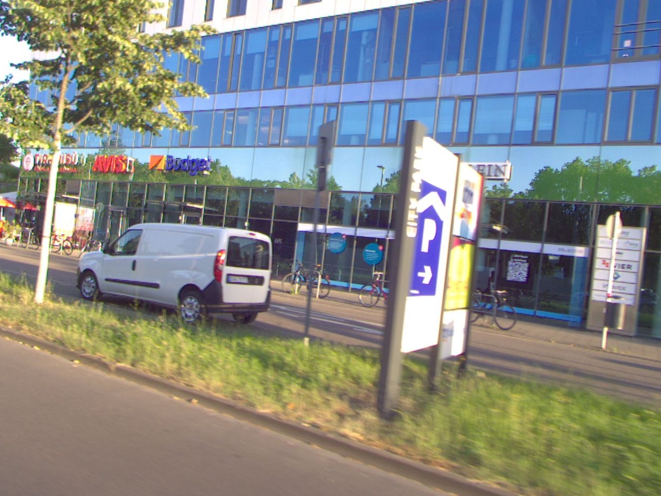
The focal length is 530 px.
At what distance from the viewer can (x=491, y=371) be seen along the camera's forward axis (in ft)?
27.4

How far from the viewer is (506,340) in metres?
13.1

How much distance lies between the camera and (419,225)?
5.72m

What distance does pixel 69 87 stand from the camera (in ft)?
31.0

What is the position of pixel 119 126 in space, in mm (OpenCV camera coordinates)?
(-3679, -2042, 9210)

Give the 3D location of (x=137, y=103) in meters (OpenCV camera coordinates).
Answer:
(-3.34, -2.40, 9.14)

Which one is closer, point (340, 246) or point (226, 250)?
point (226, 250)

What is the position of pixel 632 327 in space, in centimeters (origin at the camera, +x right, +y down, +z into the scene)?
(861, 220, 1558)

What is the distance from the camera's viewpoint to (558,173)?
1730 cm

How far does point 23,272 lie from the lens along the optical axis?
1680cm

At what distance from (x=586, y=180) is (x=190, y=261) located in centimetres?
1284

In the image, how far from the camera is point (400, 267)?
526cm

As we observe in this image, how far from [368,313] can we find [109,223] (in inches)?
704

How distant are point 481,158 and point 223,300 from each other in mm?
12016

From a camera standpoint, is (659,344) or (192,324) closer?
(192,324)

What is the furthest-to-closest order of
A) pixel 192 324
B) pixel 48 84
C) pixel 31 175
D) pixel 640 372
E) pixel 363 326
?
pixel 31 175 → pixel 363 326 → pixel 640 372 → pixel 48 84 → pixel 192 324

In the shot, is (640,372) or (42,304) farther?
(640,372)

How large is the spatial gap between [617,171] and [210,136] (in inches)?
656

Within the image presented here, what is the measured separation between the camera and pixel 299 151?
73.0ft

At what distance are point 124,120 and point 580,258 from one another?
547 inches

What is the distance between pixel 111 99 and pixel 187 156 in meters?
17.0

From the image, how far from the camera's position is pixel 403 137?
5276mm

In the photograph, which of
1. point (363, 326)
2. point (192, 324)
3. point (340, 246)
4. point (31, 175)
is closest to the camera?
point (192, 324)
